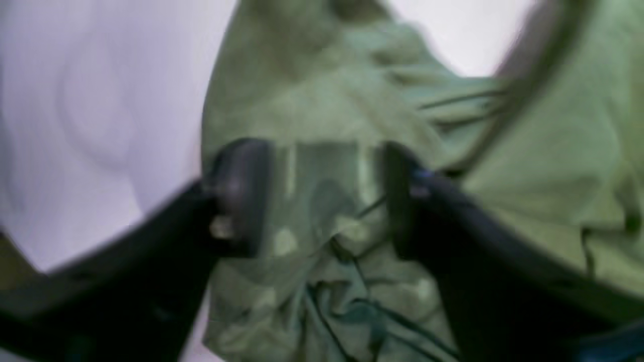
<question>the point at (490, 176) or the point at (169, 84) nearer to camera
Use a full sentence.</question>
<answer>From the camera's viewpoint, the closer of the point at (490, 176) and the point at (169, 84) is the point at (490, 176).</answer>
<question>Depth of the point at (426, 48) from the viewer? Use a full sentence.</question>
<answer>The point at (426, 48) lies at roughly 16.5 cm from the camera.</answer>
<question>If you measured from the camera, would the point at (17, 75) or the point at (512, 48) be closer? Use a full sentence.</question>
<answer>In the depth comparison of the point at (17, 75) and the point at (512, 48), the closer one is the point at (512, 48).</answer>
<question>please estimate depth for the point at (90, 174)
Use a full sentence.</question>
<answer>The point at (90, 174) is at a depth of 24.3 cm.</answer>
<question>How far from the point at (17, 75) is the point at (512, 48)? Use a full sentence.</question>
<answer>Going straight from the point at (512, 48) to the point at (17, 75) covers 40.0 cm.</answer>
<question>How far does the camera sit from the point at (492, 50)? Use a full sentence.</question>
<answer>Looking through the camera, the point at (492, 50) is about 16.5 cm away.</answer>
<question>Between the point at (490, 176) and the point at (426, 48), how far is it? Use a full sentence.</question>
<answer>The distance of the point at (426, 48) from the point at (490, 176) is about 8.5 cm.</answer>
